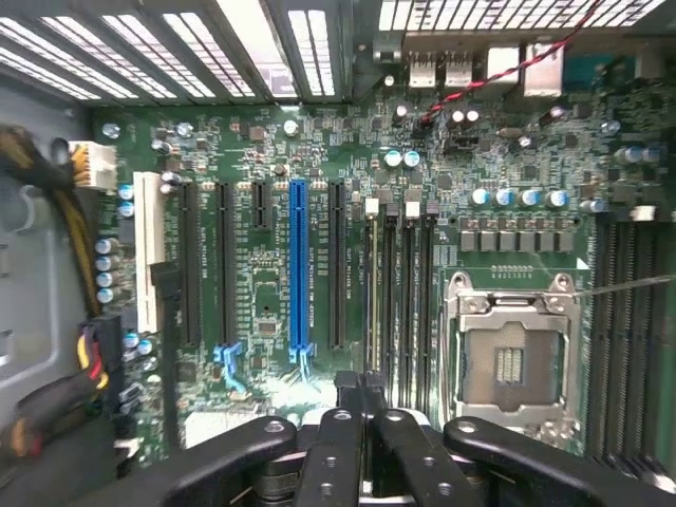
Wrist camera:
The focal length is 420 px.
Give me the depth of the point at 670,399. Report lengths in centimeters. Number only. 22.7
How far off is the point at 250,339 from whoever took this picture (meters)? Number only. 0.236
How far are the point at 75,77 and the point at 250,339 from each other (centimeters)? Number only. 15.4
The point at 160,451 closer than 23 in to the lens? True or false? True
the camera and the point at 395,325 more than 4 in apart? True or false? True
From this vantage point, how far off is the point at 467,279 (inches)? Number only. 8.9
